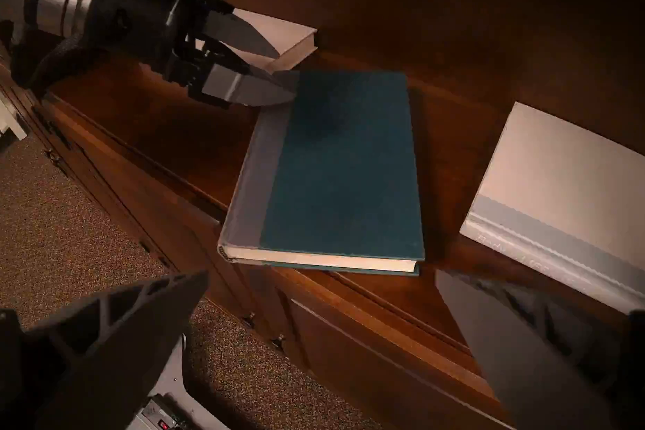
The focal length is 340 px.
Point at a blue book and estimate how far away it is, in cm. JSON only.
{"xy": [325, 196], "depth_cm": 28.7}
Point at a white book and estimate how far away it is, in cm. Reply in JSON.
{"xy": [570, 203], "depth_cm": 28.5}
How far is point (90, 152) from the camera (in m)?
0.456
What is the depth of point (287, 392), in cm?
87.3
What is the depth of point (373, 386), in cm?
43.8
